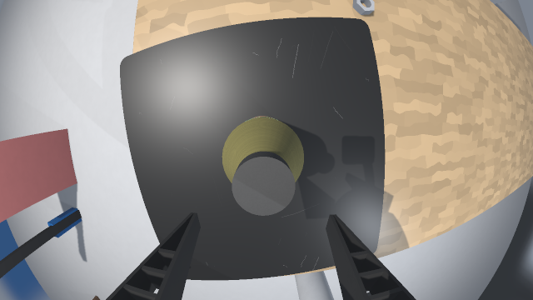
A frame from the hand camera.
Along the tool axis, the nut seen at column 362, row 9 sits beyond the tool tip by 9.1 inches.
Moving straight along its axis, the tool tip reaches the level of the bottle seen at column 263, row 171 after 0.3 inches.
Relative to the gripper, the nut seen at column 362, row 9 is on the right.
To line the gripper up with point column 311, row 203, it needs to move 2.9 inches right.
Measured from the fingertips, point column 345, row 34 is 11.6 inches away.
